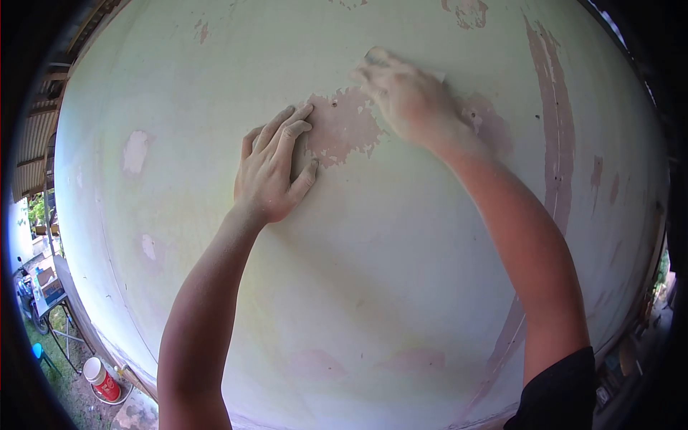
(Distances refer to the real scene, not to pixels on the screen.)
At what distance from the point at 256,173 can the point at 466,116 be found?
0.322m

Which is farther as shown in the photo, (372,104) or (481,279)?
(481,279)

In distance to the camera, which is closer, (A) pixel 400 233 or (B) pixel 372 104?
(B) pixel 372 104

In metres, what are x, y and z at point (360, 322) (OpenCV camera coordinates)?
(0.022, 0.181, 0.368)

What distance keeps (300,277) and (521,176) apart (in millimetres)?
427

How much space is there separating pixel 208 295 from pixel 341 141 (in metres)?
0.261

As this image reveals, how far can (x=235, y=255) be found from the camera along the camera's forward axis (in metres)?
0.239

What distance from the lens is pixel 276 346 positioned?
0.391 meters

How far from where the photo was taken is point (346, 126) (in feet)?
0.955

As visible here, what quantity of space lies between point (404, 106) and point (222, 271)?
0.279m

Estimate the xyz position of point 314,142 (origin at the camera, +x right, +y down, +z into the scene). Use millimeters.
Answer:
(-49, -113, 298)

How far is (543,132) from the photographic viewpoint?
27.1cm

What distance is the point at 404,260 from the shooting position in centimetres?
33.7

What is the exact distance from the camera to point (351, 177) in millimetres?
308

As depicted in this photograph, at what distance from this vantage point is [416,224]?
1.060 feet

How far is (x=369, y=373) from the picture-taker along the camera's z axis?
41.3cm

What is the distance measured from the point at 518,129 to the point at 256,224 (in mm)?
454

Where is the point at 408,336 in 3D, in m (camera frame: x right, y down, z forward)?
(0.116, 0.222, 0.376)

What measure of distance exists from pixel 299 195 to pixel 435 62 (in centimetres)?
29.3

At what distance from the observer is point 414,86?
203 mm
